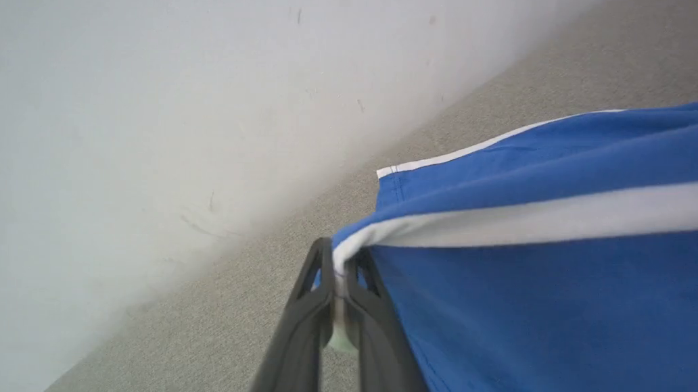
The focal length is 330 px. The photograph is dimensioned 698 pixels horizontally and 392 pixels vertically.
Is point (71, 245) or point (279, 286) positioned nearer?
point (279, 286)

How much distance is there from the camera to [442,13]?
40.5cm

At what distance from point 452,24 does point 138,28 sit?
1.152 ft

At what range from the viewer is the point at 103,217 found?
37.2 cm

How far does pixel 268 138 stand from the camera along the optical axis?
1.330ft

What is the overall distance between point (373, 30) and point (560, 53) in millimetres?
206

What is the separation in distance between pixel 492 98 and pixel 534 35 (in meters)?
0.240

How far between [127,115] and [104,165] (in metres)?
0.062

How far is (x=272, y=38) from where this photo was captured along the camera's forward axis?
13.30 inches

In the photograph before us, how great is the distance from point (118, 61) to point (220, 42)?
91 mm

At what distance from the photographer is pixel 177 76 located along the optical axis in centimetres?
32.1

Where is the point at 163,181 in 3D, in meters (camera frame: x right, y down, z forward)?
(-0.212, -0.017, 0.379)

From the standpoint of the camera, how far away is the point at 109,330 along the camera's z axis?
0.474m

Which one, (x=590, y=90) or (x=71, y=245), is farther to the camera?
(x=71, y=245)

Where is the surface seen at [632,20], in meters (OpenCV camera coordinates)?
(0.302, -0.188, 0.336)

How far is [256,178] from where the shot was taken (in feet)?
1.416

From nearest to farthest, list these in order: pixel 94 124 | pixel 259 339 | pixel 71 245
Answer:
pixel 259 339 < pixel 94 124 < pixel 71 245

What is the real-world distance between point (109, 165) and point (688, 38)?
22.56 inches

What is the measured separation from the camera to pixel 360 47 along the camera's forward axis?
38.7cm

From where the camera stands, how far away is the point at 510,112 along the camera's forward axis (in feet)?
1.040

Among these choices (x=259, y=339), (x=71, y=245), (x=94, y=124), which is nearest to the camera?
(x=259, y=339)

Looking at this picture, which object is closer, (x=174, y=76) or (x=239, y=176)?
(x=174, y=76)

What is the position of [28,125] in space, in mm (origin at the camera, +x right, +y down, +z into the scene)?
(-290, -64, 290)
